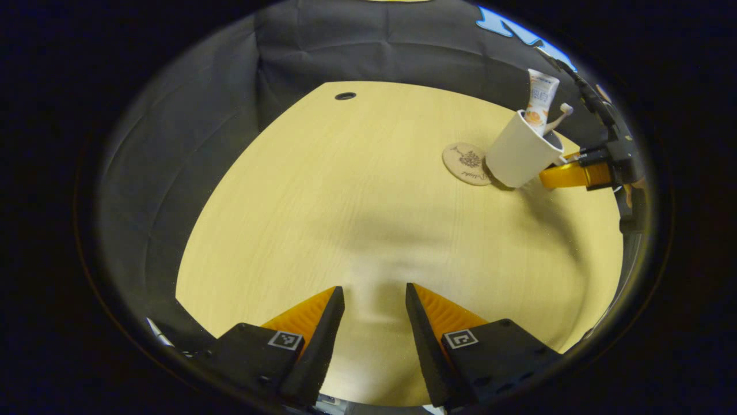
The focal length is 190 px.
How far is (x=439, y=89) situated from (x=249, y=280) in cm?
76.2

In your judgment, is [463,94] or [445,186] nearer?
[445,186]

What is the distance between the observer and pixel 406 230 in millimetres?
213

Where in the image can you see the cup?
[521, 150]

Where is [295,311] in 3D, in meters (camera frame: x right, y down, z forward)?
(-0.047, 0.074, 0.095)

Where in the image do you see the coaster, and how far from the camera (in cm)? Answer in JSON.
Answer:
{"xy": [467, 163], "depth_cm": 26.0}

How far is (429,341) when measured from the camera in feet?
0.213

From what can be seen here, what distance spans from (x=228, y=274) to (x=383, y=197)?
0.838ft

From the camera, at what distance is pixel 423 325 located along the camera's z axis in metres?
0.081

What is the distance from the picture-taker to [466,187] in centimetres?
24.2

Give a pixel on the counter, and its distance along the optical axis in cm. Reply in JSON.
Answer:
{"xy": [345, 219], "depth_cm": 22.6}

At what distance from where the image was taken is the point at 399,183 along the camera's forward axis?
0.251 m

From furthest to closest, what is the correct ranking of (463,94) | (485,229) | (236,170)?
(463,94) → (236,170) → (485,229)

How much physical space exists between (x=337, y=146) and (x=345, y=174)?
0.246 feet

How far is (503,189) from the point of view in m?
0.232

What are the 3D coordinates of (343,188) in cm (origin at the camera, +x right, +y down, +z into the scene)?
(-3.4, -3.4, 25.1)

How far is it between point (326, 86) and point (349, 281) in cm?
63.3

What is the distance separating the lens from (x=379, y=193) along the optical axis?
0.796 feet

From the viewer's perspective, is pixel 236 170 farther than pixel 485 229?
Yes

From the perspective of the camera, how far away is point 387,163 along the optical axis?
0.889 feet
